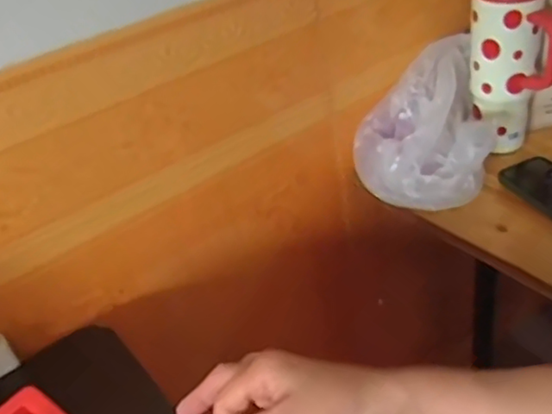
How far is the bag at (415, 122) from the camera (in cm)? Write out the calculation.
Edge pixels: (441, 39), (441, 211)
Real size ~ 21.2 cm
Size in the image = 211 - 39 = 172 px
Focal length ~ 620 px
Distance from the camera = focal length * real size / size in the image = 620 * 21.2 / 172 = 76.4 cm
